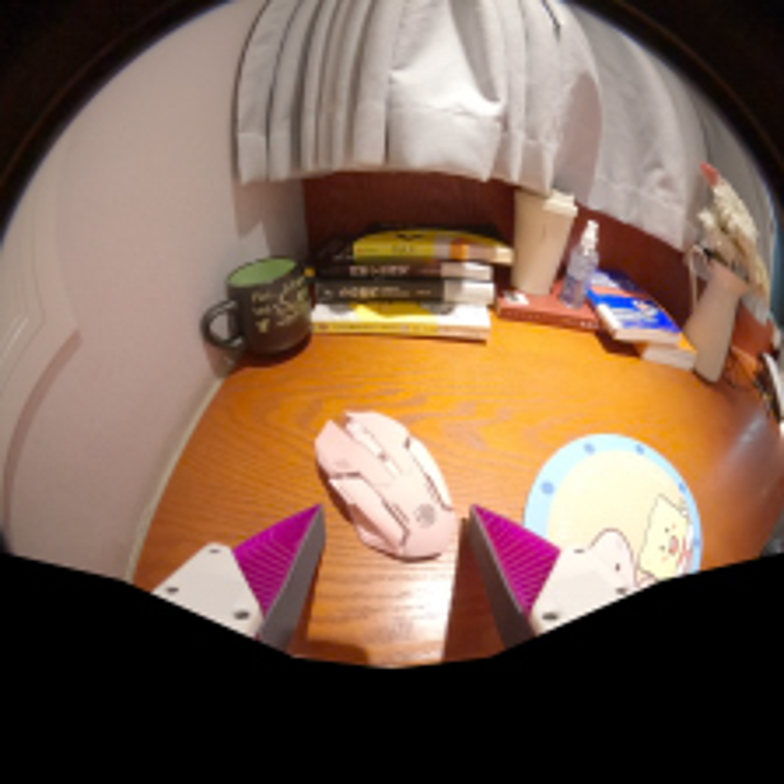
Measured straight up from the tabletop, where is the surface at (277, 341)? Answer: 3.4 cm
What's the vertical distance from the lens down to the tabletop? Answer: 20.4 cm
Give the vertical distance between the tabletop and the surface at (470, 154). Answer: 21.3 cm
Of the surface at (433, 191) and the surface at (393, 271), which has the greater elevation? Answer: The surface at (433, 191)
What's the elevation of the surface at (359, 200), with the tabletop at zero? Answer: 12.9 cm
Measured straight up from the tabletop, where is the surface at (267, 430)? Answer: 0.0 cm
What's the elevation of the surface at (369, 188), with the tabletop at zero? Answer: 15.0 cm
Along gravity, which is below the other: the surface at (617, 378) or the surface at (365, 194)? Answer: The surface at (617, 378)
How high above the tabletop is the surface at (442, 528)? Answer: 2.2 cm
